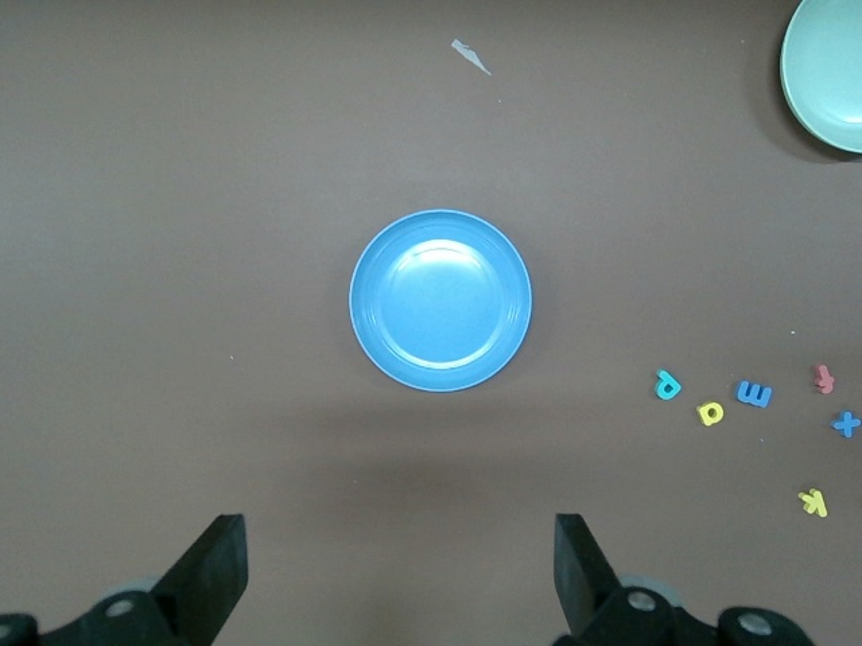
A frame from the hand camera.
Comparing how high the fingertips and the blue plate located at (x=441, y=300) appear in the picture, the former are lower.
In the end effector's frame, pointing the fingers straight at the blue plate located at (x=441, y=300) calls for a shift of 0.016 metres to the right and 0.057 metres up.
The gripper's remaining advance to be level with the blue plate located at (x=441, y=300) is 0.424 metres.
